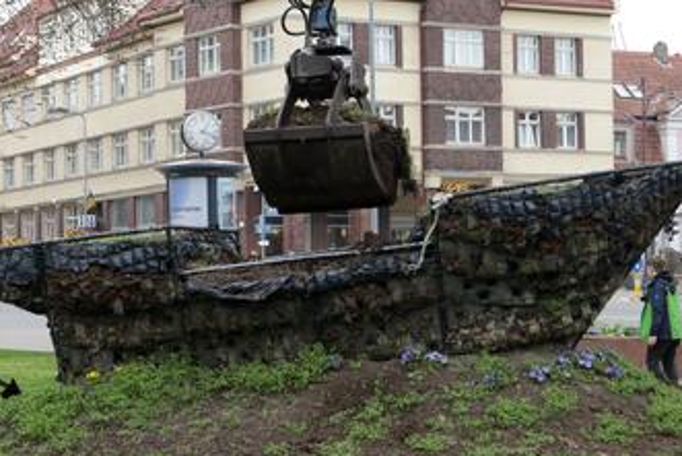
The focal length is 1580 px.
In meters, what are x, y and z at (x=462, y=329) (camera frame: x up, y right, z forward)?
(-0.64, 0.77, 9.96)

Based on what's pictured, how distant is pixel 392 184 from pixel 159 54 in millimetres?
56933

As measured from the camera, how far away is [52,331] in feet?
36.7

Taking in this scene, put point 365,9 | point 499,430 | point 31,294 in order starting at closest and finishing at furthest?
point 499,430
point 31,294
point 365,9

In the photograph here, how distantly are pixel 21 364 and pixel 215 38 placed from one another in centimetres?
3938

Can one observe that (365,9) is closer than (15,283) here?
No

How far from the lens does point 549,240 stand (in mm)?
9913

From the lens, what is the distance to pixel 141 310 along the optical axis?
10.5 metres

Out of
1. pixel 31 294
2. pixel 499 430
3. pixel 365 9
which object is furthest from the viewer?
pixel 365 9

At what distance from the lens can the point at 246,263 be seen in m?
10.9

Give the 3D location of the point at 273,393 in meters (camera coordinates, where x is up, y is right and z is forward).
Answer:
(-1.03, -0.42, 9.97)

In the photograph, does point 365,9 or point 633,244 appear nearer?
point 633,244

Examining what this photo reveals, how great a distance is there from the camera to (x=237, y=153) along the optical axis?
196 feet

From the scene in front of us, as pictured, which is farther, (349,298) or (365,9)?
(365,9)

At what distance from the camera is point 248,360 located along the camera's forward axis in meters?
10.3

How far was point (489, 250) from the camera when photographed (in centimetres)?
988

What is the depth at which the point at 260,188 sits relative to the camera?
10.1 meters

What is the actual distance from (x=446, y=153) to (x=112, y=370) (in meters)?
49.8

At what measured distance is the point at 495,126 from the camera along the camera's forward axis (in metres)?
61.0

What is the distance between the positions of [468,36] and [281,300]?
5114cm

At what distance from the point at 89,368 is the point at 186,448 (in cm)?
164

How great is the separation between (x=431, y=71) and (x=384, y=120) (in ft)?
164

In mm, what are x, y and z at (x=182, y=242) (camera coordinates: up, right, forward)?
(-102, -1116, 11313)
